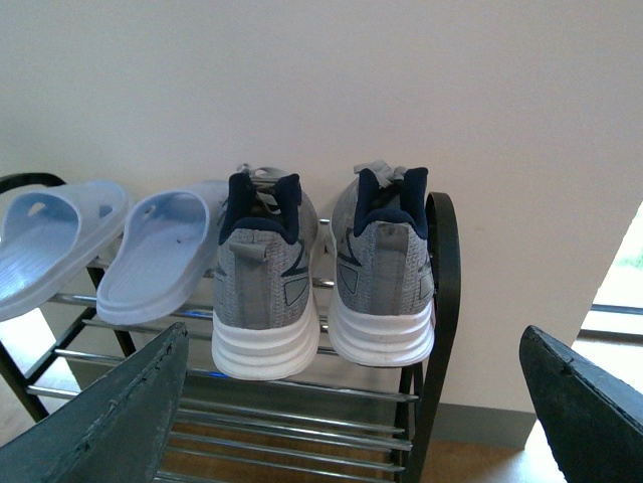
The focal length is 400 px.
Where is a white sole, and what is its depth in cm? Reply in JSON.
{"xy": [376, 341], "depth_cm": 27.9}
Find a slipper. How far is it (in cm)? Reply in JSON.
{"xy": [38, 246], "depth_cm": 41.1}
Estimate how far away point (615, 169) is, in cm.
44.9
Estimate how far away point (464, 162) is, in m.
0.47
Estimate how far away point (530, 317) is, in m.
0.56
